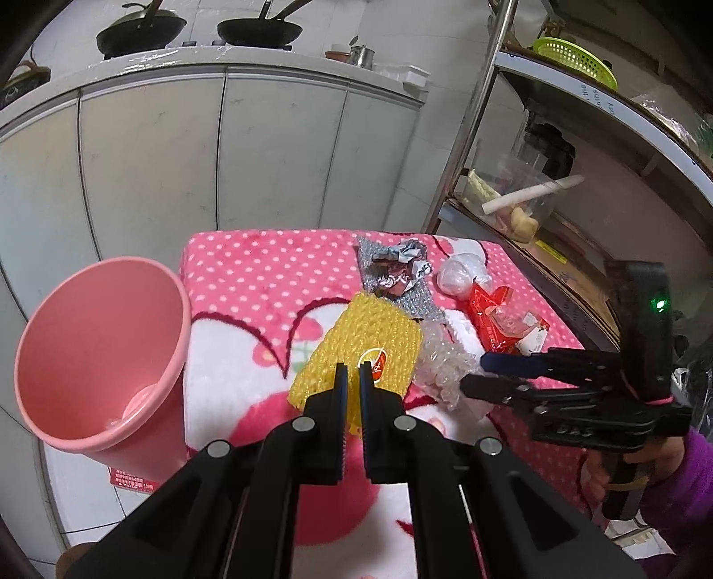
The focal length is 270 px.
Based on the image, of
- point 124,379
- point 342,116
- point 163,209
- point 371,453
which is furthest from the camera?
point 342,116

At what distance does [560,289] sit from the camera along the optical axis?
41.1 centimetres

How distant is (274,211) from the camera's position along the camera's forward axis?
0.861 meters

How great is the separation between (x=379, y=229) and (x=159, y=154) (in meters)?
0.997

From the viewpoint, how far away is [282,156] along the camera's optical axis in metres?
0.735

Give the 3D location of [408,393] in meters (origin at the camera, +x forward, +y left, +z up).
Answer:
(0.214, -0.044, -0.075)

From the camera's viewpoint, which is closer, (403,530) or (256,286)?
(403,530)

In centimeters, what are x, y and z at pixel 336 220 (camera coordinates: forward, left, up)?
(106.8, 7.3, 33.0)

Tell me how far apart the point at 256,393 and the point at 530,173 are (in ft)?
2.061

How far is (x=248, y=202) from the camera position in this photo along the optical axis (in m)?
0.774

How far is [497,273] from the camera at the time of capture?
41.6 centimetres

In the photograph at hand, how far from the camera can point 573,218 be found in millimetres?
639

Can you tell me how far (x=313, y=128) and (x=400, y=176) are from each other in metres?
0.505

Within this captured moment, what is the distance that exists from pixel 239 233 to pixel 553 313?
480 millimetres

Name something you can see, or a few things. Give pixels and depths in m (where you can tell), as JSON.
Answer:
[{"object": "pink bin", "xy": [93, 356]}, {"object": "metal shelf", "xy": [556, 222], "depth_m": 0.680}]

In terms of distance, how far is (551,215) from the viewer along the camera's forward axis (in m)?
0.685

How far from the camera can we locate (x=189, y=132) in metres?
0.506

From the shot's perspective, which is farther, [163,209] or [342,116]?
[342,116]
